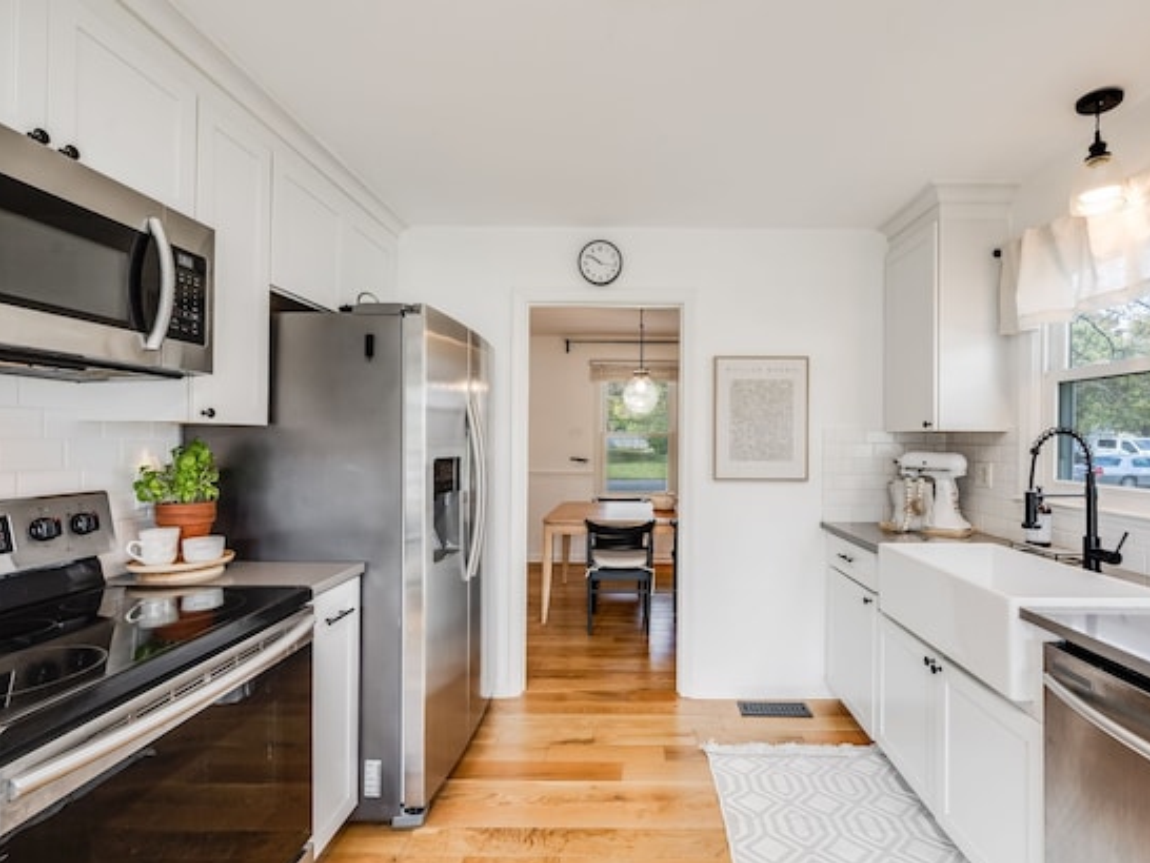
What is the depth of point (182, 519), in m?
1.787
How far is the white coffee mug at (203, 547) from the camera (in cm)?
174.5
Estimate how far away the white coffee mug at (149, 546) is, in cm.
166.7
